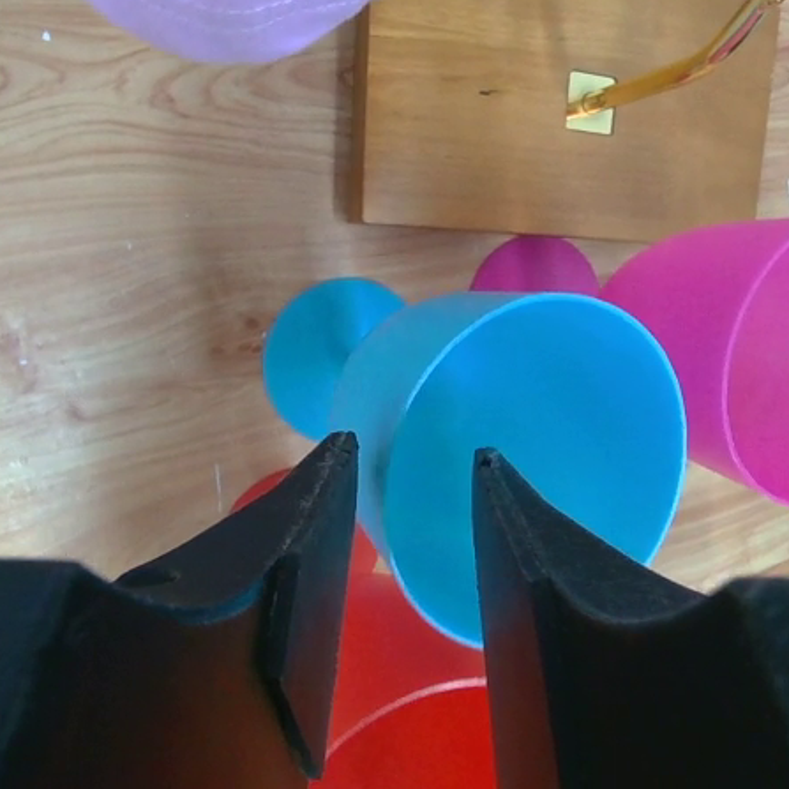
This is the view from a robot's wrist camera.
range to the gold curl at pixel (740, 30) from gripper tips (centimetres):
19
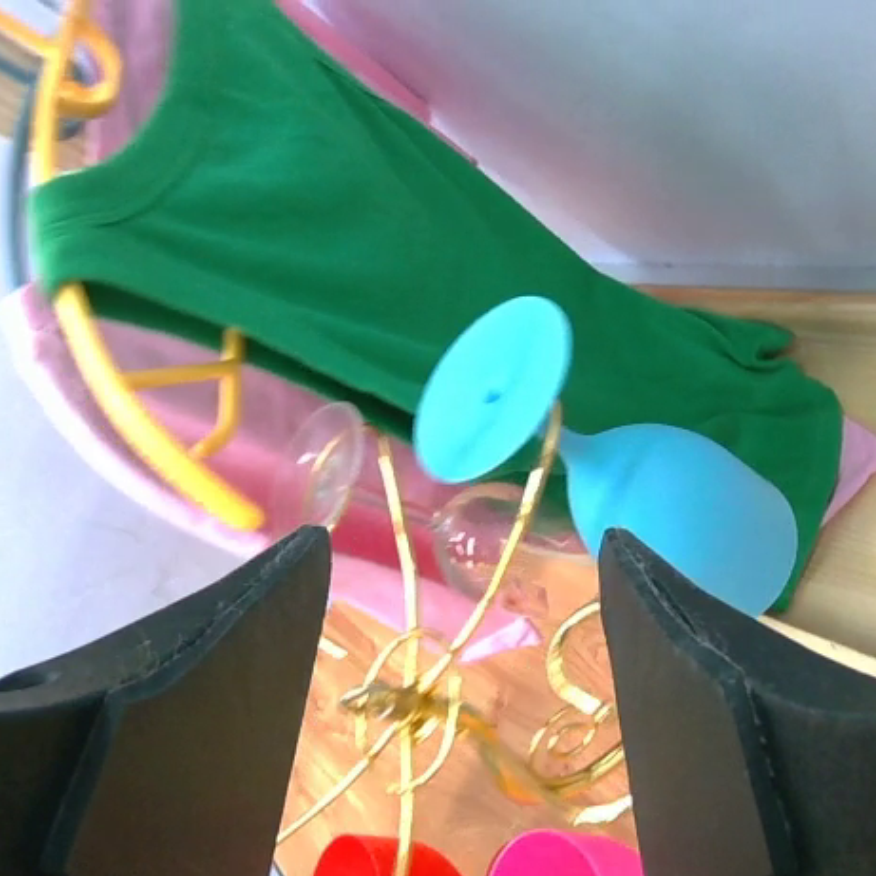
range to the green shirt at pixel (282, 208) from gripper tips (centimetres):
26
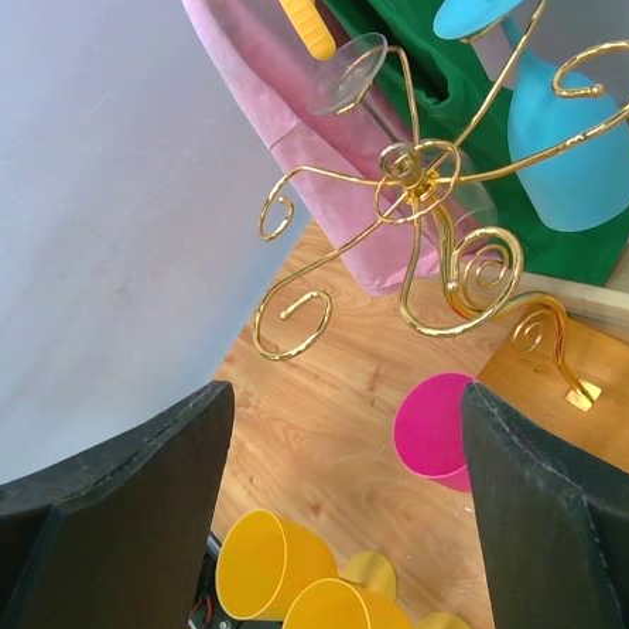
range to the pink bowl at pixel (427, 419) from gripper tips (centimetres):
30
